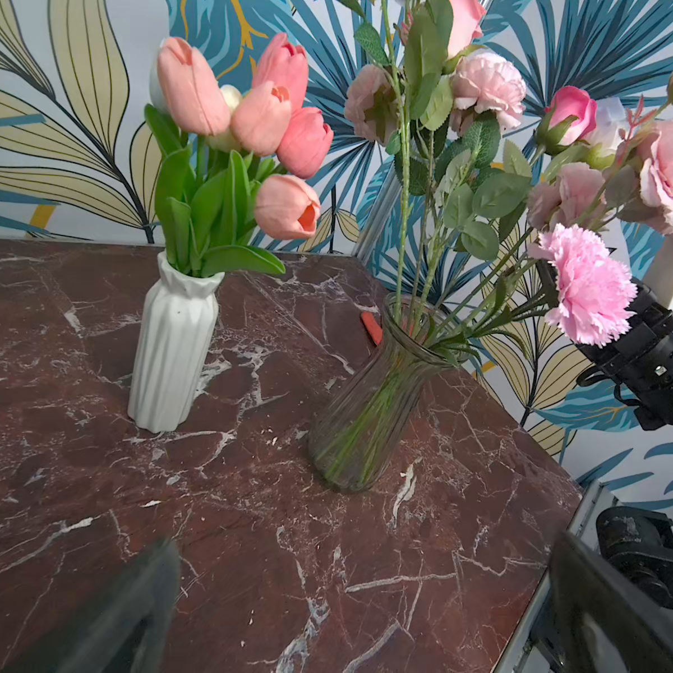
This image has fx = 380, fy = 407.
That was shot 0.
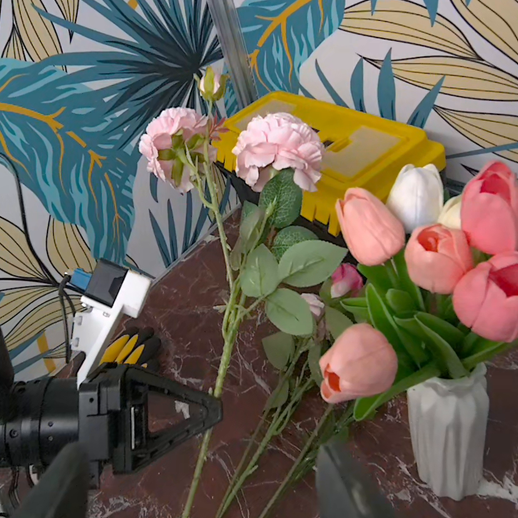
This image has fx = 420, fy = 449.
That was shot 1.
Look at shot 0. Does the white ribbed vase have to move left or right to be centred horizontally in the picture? right
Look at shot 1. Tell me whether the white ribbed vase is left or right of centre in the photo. right
